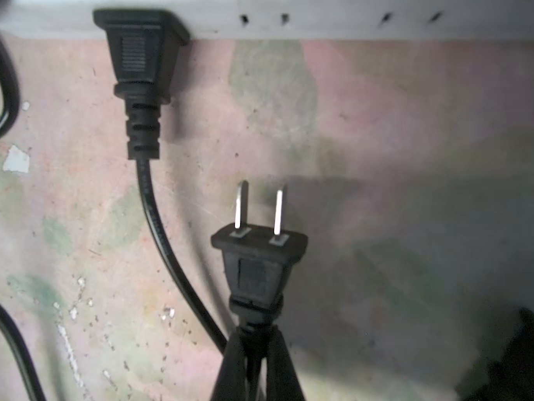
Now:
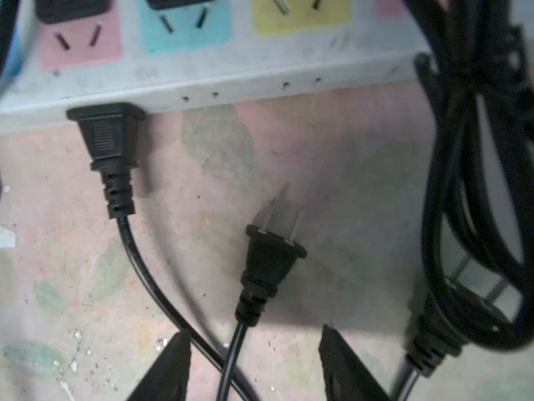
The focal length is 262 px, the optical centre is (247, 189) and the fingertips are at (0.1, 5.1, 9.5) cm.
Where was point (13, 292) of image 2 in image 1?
[21, 220]
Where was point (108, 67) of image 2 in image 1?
out of view
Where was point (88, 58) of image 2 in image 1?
out of view
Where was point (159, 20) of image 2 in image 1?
out of view
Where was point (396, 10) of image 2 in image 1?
out of view
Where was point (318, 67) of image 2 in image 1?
out of view
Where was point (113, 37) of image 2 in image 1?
out of view
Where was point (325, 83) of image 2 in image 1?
[441, 25]
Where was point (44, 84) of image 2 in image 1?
out of view
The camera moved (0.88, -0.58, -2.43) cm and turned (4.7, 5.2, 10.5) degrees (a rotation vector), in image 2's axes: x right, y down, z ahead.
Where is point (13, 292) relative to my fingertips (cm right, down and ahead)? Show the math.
In image 1: (21, 220)
Lens distortion: small
With the camera's turn undone = (21, 220) rotated by (-4.7, -5.2, -10.5) degrees = (-17, 294)
Shift in x = -17 - 13 = -30 px
Pixels from centre = -17 - 247 = -264 px
Depth = (focal length * move right - pixels from centre * move ahead) / shift = (262 * 0.88 - (-264) * (-2.43)) / (-30) = (230.56 - 641.52) / (-30) = -410.96 / (-30) = 13.7 cm
Right of the camera ≈ -12.3 cm
Down from the camera ≈ 5.0 cm
From the fingertips = (right, down, depth) - fingertips = (-12.3, 5.0, 13.7) - (0.1, 5.1, 9.5) = (-12.4, -0.1, 4.2) cm
Between the fingers? no
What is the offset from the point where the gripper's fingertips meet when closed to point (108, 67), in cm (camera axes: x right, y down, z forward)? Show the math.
In image 1: out of view, so can't triangulate
Depth by eye ≈ 9.9 cm
Right of the camera ≈ -5.2 cm
Down from the camera ≈ -4.3 cm
From the fingertips = (right, down, depth) - fingertips = (-5.2, -4.3, 9.9) - (0.1, 5.1, 9.5) = (-5.3, -9.4, 0.4) cm
Between the fingers? no
